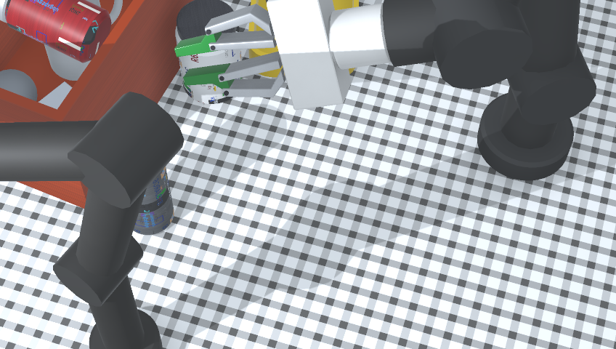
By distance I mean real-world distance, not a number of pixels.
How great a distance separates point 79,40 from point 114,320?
0.314 metres

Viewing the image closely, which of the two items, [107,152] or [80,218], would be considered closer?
[107,152]

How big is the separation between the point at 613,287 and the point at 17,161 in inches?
26.79

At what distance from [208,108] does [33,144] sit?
0.556m

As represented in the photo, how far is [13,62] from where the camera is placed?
4.312 ft

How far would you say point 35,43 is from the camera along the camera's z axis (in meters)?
1.330

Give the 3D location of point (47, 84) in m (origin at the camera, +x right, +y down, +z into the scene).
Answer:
(-0.307, -0.106, 1.297)

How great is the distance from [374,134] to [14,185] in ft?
1.340

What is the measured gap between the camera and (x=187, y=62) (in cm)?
122.8

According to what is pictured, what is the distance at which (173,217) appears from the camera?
1198 mm

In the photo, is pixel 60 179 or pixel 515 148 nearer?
pixel 60 179

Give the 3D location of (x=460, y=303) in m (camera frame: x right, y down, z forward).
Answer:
(0.160, 0.135, 1.151)

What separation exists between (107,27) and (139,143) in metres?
0.503

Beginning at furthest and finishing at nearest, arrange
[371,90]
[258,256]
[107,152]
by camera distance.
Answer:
[371,90]
[258,256]
[107,152]

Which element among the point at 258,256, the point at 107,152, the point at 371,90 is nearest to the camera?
the point at 107,152

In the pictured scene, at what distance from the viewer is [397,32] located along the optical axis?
3.019 feet

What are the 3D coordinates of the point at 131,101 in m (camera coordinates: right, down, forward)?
(-0.116, -0.048, 0.727)

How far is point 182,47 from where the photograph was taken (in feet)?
3.242

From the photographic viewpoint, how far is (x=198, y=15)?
1.210 metres

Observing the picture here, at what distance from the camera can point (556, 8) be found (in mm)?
1009

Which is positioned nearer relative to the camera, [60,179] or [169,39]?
[60,179]

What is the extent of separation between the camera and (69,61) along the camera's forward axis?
1269mm

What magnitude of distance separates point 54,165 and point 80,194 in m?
0.459
